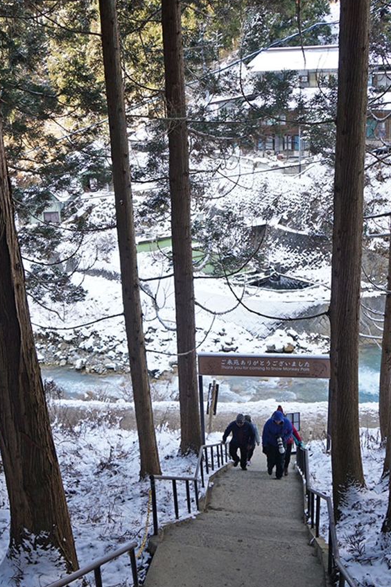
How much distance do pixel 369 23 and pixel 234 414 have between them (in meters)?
15.8

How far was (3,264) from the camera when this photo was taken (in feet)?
15.0

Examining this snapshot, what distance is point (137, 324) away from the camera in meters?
9.71

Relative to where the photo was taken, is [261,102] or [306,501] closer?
[306,501]

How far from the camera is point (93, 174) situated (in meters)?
12.3

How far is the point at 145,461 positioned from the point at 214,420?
9.90 m

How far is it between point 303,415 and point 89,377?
1094cm

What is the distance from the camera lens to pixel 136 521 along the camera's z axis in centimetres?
733

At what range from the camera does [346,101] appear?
715cm

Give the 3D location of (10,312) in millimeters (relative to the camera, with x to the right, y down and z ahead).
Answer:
(-1671, 176, 4664)

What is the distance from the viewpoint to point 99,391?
23762 mm

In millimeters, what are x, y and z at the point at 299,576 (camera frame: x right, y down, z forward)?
(1089, 2980, 5306)

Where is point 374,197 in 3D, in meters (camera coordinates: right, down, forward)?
(6.61, -3.50, 20.42)

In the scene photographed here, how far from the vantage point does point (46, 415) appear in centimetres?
496

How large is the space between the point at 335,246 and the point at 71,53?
421 inches

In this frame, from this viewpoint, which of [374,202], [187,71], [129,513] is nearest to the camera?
[129,513]

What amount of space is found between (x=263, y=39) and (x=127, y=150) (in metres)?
5.44

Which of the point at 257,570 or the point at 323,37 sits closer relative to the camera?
the point at 257,570

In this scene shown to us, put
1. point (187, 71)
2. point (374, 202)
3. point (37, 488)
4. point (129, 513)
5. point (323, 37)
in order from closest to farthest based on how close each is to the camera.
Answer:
1. point (37, 488)
2. point (129, 513)
3. point (187, 71)
4. point (374, 202)
5. point (323, 37)

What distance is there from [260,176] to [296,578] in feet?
99.8

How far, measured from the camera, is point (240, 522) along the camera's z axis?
7.04m

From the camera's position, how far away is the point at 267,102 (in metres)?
11.9

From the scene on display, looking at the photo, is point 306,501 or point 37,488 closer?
point 37,488
